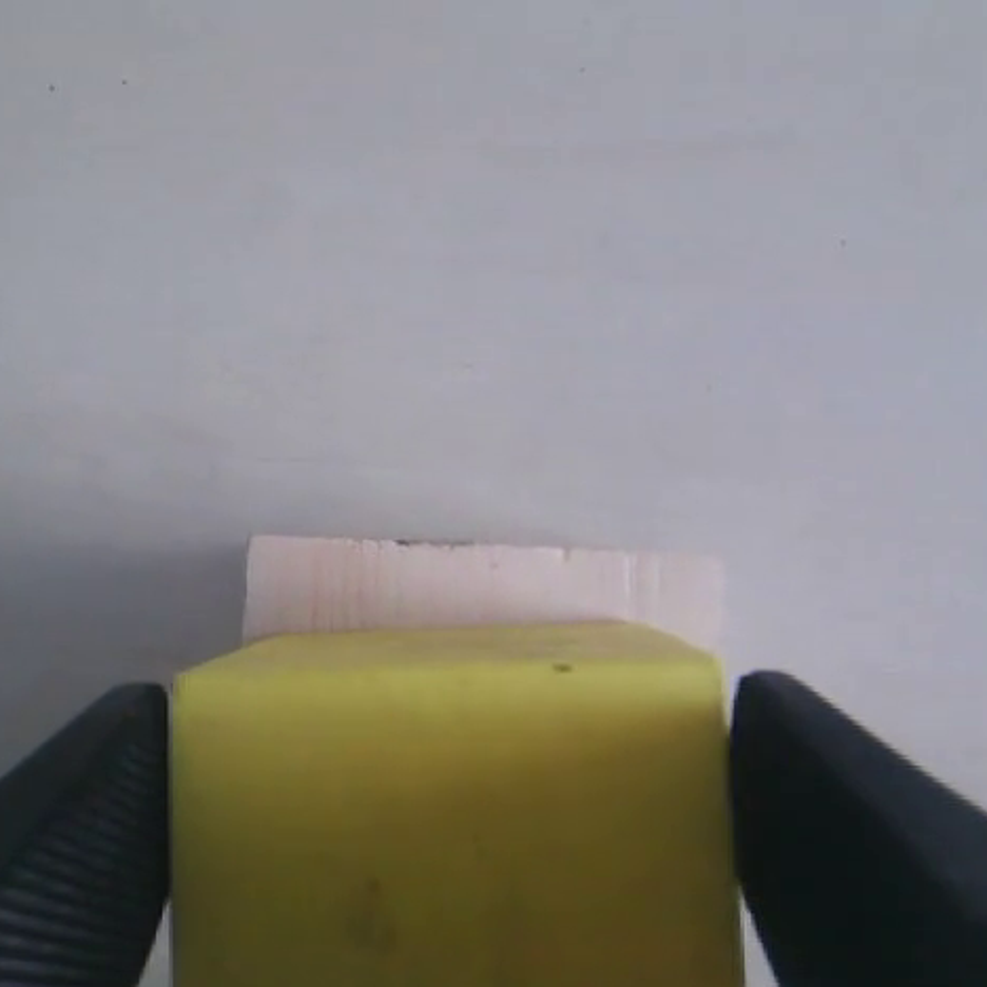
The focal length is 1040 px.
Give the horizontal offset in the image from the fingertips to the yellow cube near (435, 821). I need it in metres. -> To line the gripper up with the yellow cube near (435, 821), it needs to move 0.002 m left.
